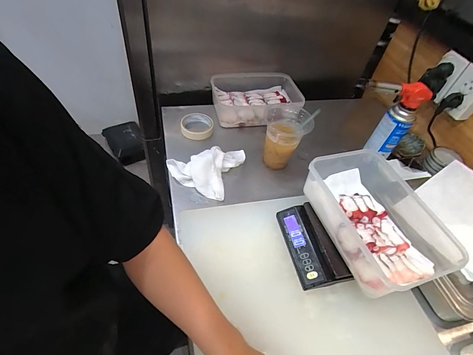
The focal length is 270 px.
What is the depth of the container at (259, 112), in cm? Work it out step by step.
Opposite edges: (212, 102), (303, 96)
True size ≈ 26.4 cm
Size in the image = √((303 − 212)² + (102 − 96)²) = 91 px
Distance from the camera = focal length × true size ÷ size in the image = 270 × 26.4 ÷ 91 = 78.3 cm
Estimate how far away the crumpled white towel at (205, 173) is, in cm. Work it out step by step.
Opposite edges: (166, 161), (244, 161)
True size ≈ 18.4 cm
Size in the image = 244 − 166 = 78 px
Distance from the camera = focal length × true size ÷ size in the image = 270 × 18.4 ÷ 78 = 63.7 cm
